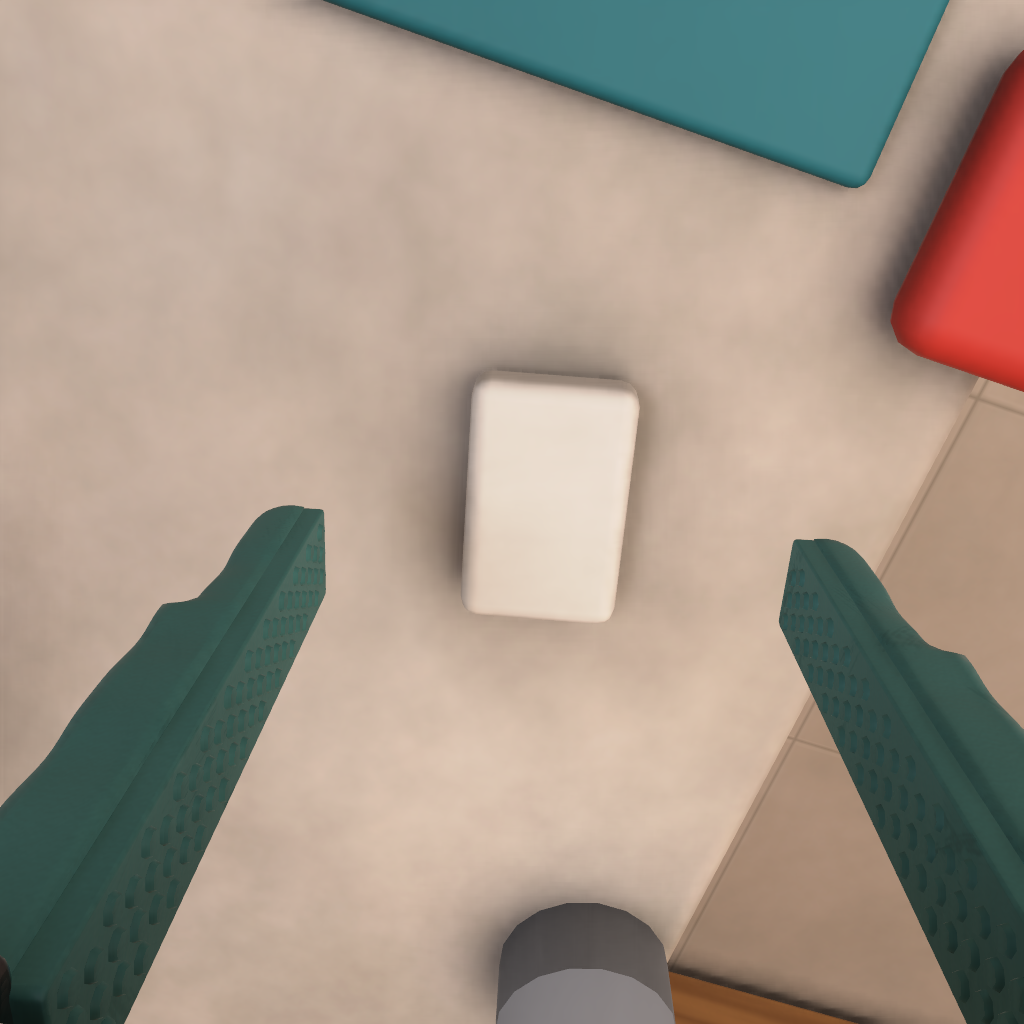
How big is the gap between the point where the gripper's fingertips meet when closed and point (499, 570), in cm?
4.2

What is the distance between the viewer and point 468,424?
21.0 cm

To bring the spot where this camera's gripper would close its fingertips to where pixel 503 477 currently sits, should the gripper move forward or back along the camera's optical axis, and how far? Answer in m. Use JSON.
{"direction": "forward", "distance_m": 0.032}

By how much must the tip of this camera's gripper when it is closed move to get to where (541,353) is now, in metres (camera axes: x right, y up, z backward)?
(-0.001, 0.044, -0.036)

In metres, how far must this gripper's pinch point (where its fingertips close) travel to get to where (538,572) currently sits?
0.040

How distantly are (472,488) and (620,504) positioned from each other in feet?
0.104

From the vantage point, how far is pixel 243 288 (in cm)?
20.1

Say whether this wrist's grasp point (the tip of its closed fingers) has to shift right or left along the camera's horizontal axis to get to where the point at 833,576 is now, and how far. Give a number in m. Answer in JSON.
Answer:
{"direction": "right", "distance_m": 0.043}

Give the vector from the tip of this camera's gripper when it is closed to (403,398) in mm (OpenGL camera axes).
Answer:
(-31, 35, -41)

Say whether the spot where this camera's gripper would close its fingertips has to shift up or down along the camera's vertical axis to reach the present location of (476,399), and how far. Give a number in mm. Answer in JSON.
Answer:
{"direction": "up", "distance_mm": 33}

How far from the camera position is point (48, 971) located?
7.4 centimetres

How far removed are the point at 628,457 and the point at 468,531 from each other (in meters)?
0.038

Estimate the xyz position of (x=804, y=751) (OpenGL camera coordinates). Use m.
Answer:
(0.396, -0.324, -1.284)

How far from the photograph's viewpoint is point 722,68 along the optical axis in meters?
0.174

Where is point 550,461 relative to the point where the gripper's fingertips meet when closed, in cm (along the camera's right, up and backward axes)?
(0.0, 2.0, -3.0)

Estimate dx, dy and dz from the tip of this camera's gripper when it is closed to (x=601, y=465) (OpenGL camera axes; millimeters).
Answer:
(11, 19, -30)

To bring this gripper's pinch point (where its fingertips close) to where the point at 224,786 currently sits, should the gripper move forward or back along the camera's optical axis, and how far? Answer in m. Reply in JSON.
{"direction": "back", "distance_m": 0.054}

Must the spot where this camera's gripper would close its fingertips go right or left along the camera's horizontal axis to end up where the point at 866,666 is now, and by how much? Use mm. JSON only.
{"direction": "right", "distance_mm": 40}

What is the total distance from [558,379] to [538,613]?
53mm

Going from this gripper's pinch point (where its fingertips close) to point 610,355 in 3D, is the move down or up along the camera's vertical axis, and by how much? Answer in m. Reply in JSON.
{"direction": "up", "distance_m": 0.043}
